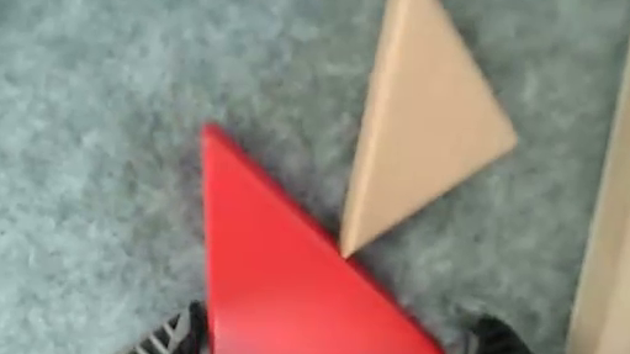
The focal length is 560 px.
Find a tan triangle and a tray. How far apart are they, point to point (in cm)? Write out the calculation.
Tan triangle: at (423, 115), depth ~ 8.9 cm
Tray: at (617, 238), depth ~ 10.2 cm
Offset in the image plane ~ 4.4 cm
Depth offset = 10.2 - 8.9 = 1.3 cm
Straight-line distance = sqrt(offset in the image plane**2 + depth offset**2) = sqrt(4.4**2 + 1.3**2) = 4.6 cm
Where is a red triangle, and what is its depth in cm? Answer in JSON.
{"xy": [294, 348], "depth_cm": 11.2}
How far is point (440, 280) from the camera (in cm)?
11.6
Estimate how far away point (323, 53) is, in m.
0.090
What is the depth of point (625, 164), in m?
0.096
